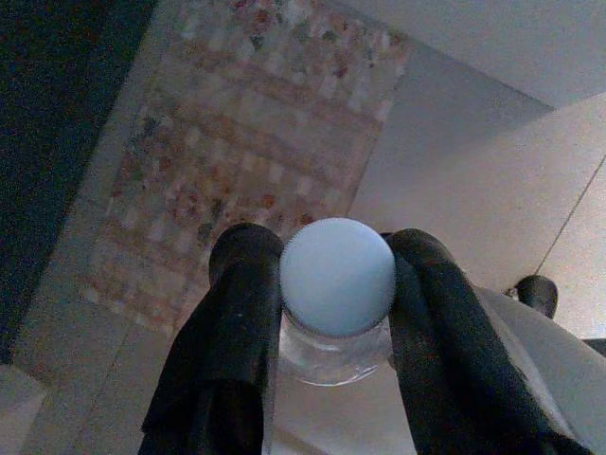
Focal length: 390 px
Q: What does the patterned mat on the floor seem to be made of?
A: Probably woven fabric
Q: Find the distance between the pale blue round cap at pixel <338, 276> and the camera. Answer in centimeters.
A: Approx. 8.6 centimetres
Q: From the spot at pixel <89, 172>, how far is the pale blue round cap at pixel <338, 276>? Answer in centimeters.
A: Approx. 75.5 centimetres
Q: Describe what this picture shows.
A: Two dark gripper fingers are on either side of a clear container with a pale round cap, with a patterned mat on a tiled floor in the background.
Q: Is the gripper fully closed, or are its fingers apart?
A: Fingers apart, around a capped object
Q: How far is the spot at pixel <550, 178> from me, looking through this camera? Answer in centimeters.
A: Approx. 65.5 centimetres
